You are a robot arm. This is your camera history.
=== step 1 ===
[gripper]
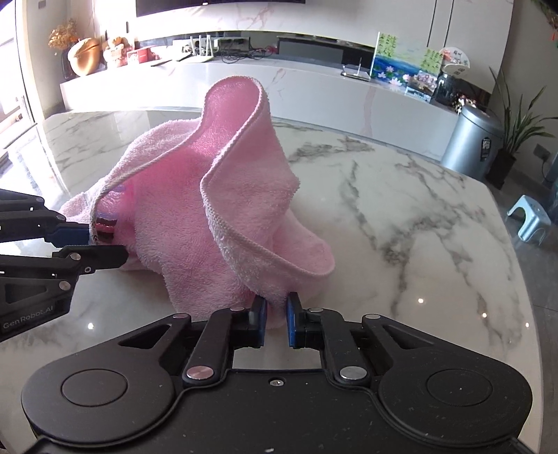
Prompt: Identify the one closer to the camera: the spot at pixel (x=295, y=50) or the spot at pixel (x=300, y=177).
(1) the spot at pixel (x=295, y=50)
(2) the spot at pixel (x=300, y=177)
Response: 2

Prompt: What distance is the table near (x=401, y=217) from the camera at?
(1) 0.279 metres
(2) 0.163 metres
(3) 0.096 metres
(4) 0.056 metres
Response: 1

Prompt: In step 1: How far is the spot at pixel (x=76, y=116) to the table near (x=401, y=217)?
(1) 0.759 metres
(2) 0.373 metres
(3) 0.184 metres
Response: 1

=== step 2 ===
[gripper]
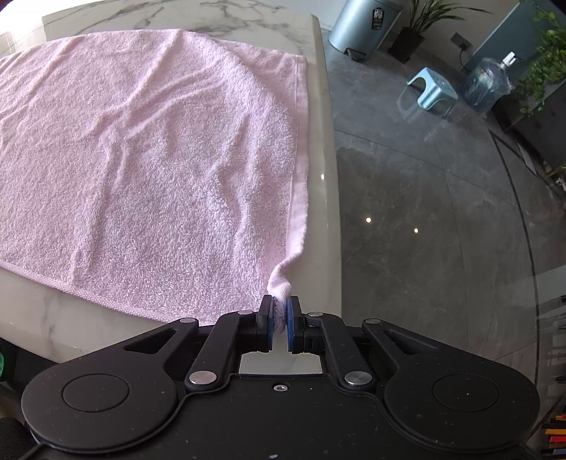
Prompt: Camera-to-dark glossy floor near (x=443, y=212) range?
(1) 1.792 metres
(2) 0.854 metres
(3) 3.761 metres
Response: 2

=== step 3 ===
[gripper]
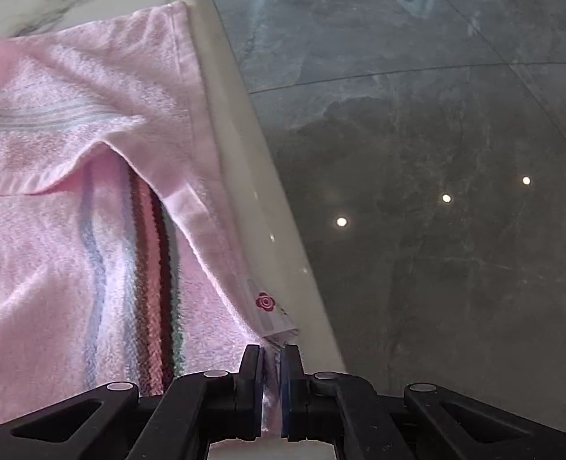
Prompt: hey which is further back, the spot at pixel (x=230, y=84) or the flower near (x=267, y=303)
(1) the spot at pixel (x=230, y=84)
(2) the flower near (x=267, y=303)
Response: 1

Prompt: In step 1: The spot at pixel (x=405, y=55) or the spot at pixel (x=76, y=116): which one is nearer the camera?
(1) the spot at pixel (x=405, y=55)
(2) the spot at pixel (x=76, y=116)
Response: 2

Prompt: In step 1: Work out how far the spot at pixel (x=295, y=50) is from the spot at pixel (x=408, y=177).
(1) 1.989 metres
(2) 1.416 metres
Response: 2

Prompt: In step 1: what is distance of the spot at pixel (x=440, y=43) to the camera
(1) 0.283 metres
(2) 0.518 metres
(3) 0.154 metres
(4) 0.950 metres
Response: 4

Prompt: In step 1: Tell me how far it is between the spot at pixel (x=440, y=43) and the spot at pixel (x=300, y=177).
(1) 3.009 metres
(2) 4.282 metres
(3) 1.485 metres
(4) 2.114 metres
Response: 3

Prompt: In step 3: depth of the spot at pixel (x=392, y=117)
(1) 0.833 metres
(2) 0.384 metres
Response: 1

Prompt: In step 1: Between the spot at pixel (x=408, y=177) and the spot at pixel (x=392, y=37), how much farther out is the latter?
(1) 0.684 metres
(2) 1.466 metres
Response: 1

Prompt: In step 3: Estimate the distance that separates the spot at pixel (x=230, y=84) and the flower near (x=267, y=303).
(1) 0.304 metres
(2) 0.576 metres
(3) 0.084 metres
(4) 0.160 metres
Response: 4

